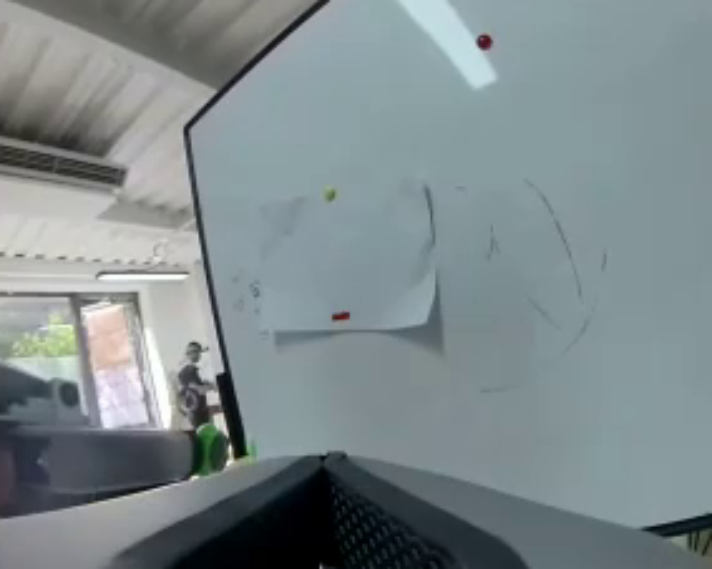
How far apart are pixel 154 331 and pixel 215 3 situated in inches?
176.73

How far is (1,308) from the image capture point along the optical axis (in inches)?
134.98

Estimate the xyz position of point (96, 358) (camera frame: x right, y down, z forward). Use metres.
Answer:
(-3.393, 1.016, 4.392)

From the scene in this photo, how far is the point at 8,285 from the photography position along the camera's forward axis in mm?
3497

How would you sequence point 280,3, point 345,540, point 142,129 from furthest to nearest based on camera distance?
point 142,129
point 280,3
point 345,540

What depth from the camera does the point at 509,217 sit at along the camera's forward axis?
1.464 ft

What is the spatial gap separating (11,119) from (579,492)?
3.101 m

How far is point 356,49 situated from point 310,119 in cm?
14.0

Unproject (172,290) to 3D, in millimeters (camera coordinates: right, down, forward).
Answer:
(-2573, 105, 5028)

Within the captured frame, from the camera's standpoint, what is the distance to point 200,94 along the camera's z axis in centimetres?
204.8

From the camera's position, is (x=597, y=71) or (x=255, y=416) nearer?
(x=597, y=71)

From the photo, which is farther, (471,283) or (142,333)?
(142,333)

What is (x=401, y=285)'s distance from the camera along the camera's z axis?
527mm

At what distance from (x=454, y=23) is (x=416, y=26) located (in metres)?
0.061

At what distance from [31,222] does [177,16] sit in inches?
106.04

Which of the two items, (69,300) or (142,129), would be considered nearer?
(142,129)

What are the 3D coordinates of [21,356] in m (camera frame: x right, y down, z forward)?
(-3.896, 0.894, 3.546)

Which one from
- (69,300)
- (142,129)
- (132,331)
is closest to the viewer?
(142,129)

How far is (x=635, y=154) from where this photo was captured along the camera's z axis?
1.200ft

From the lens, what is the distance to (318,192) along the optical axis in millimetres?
608

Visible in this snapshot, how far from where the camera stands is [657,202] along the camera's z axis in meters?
0.356

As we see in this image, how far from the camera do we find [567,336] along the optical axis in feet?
1.350

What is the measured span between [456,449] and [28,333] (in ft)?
16.939
